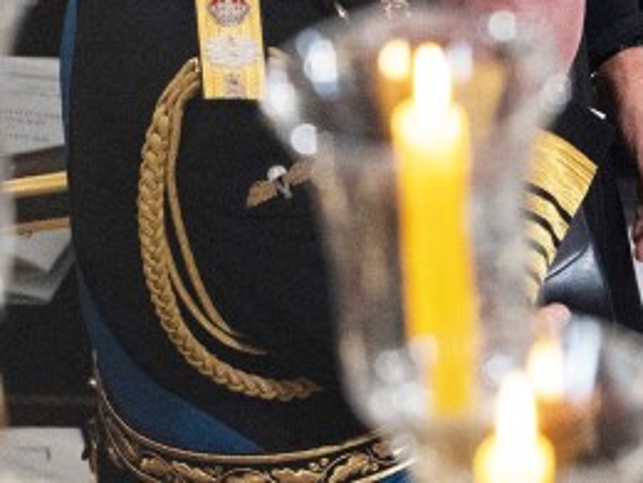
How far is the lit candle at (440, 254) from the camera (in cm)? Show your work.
Endpoints: (426, 44), (442, 417)
Actual size ≈ 17.5 cm
Size in pixels = √((442 − 426)² + (417 − 44)²) = 373 px
Focal length ≈ 16520 px
Depth = focal length × actual size ÷ size in pixels = 16520 × 17.5 ÷ 373 = 775.1 cm
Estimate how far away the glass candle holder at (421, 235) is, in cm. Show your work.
Endpoints: (413, 1), (413, 419)
Actual size ≈ 21.1 cm
Size in pixels = 419 − 1 = 418 px
Depth = focal length × actual size ÷ size in pixels = 16520 × 21.1 ÷ 418 = 833.9 cm
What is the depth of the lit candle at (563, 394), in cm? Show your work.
Endpoints: (569, 322), (561, 469)
Actual size ≈ 7.4 cm
Size in pixels = √((569 − 561)² + (469 − 322)²) = 147 px
Depth = focal length × actual size ÷ size in pixels = 16520 × 7.4 ÷ 147 = 831.6 cm
